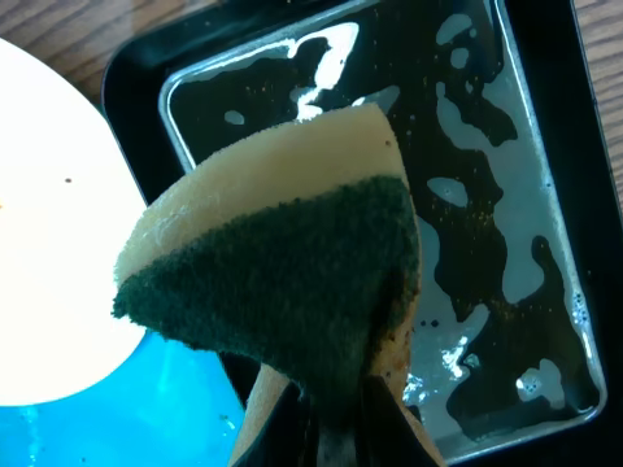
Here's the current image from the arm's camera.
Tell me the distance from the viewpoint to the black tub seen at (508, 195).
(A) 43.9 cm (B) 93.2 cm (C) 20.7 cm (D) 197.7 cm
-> C
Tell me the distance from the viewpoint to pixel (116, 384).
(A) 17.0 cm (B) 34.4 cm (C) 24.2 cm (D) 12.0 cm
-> C
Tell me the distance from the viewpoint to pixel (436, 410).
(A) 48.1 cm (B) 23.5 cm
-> B
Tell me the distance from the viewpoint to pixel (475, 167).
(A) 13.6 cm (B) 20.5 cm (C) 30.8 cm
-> B
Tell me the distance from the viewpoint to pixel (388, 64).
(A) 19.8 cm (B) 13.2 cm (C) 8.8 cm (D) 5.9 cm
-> A
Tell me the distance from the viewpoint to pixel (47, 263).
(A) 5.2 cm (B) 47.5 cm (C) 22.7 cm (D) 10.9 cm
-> C
